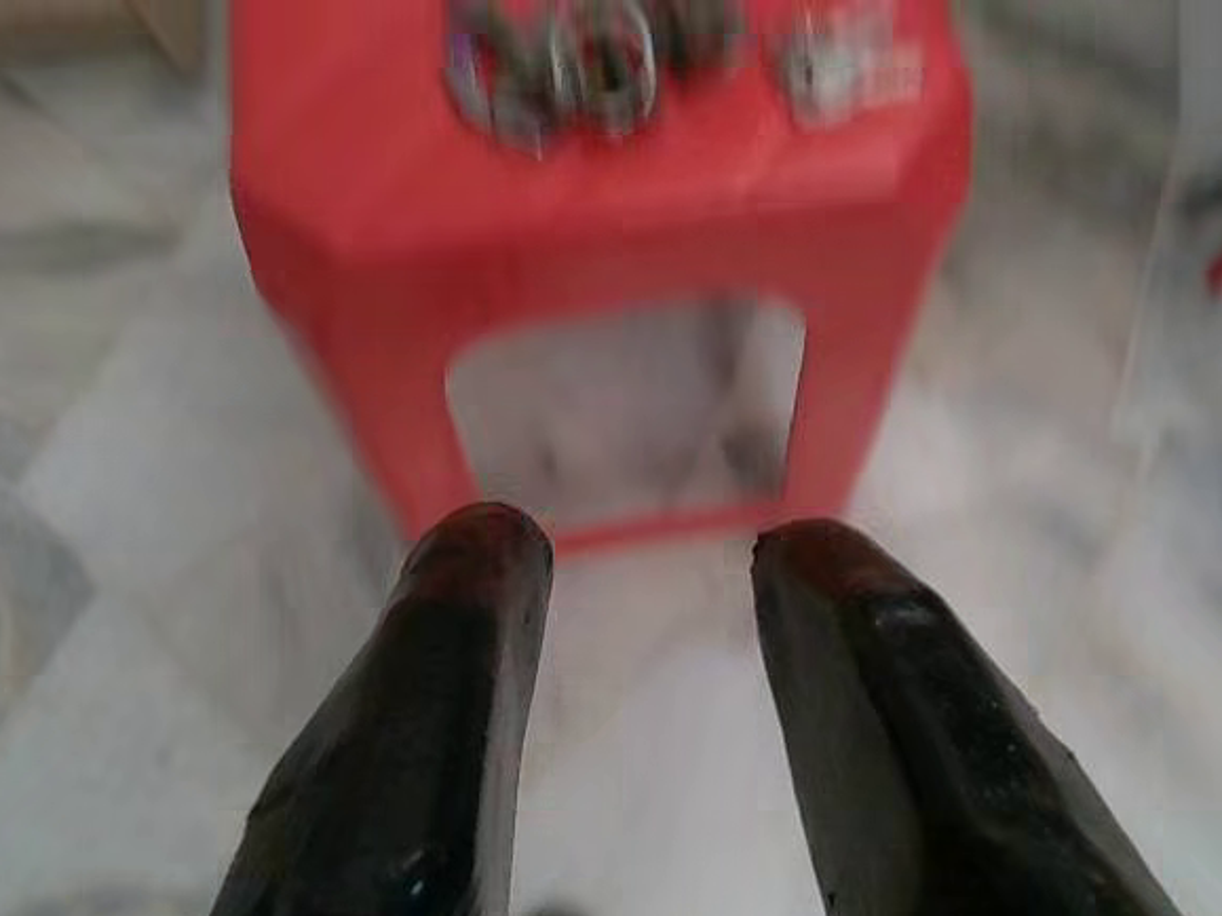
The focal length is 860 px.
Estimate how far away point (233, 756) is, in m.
0.681
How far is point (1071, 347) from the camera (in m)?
0.793
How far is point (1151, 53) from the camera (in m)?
0.852
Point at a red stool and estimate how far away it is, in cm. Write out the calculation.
Pixel: (404, 237)
Edges: (256, 274), (927, 274)
Apparent size = 927 - 256 = 671 px
Real size ~ 25.4 cm
Distance from the camera = focal length * real size / apparent size = 860 * 25.4 / 671 = 32.6 cm
